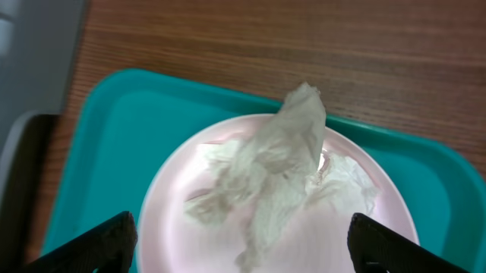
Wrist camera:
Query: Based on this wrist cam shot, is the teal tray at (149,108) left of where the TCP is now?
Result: yep
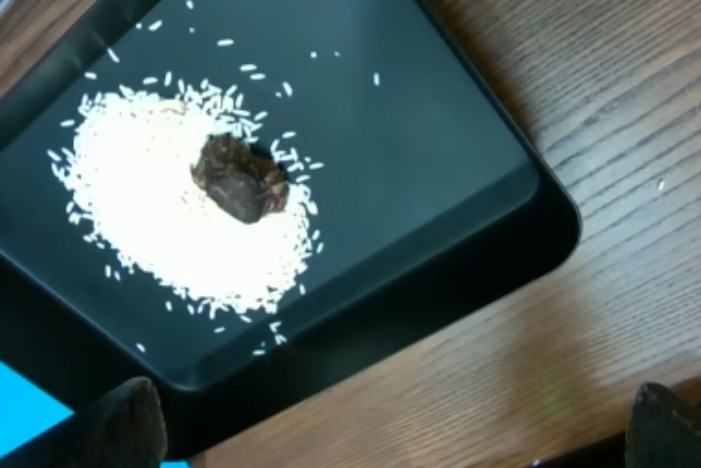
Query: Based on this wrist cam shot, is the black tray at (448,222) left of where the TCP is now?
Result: nope
